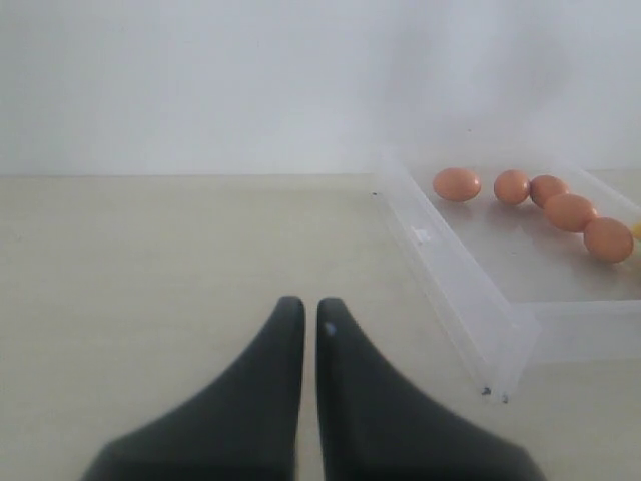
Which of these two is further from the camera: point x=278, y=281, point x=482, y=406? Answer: My answer is point x=278, y=281.
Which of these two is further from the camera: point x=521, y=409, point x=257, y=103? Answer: My answer is point x=257, y=103.
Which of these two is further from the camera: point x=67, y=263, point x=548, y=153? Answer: My answer is point x=548, y=153.
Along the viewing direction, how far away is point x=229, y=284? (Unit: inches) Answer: It's about 17.8 inches away.
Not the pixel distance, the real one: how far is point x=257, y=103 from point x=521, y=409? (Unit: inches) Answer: 18.1 inches
